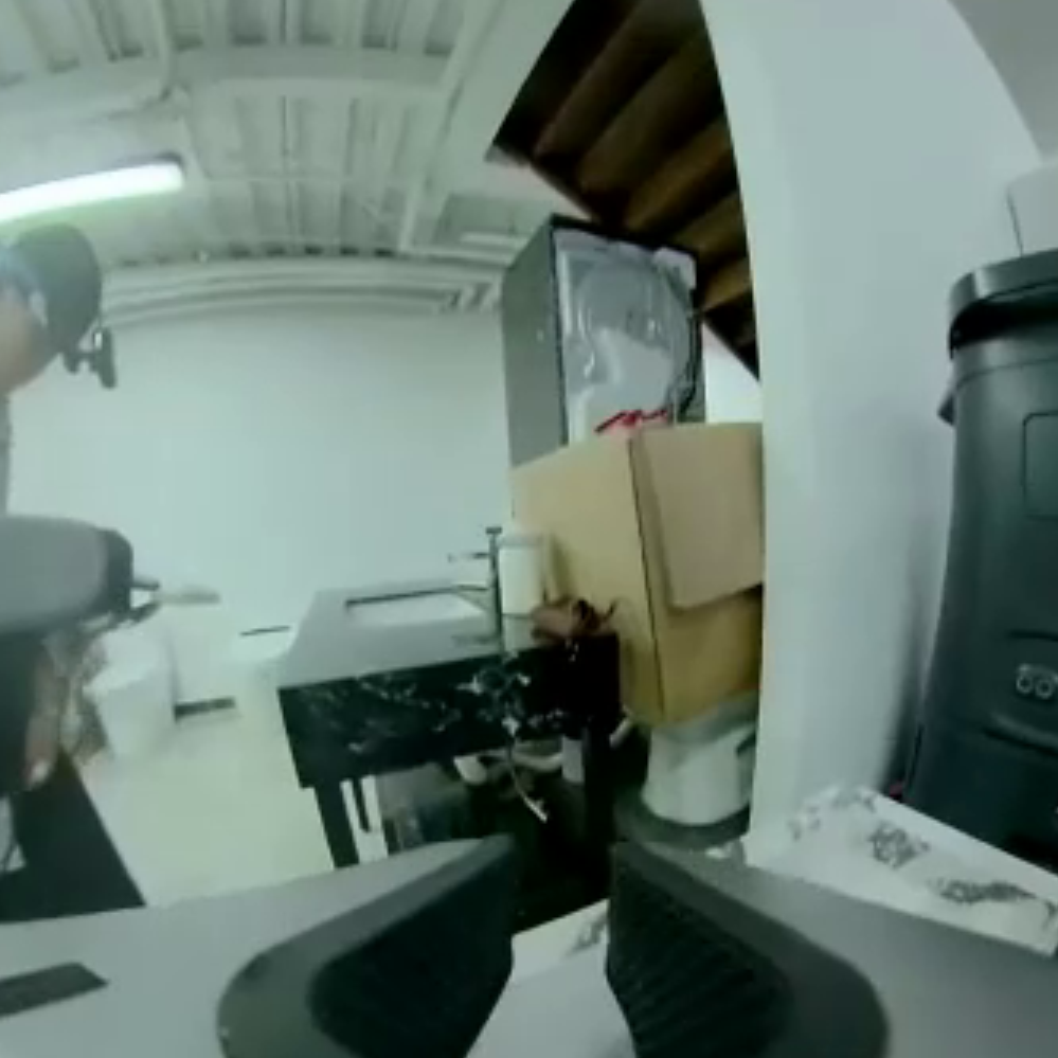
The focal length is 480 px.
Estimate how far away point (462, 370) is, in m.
2.82
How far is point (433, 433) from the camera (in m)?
2.79
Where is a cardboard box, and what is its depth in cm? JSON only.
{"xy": [652, 522], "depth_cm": 65.1}
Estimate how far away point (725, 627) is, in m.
0.74
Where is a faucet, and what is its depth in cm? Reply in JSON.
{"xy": [497, 538], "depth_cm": 92.2}
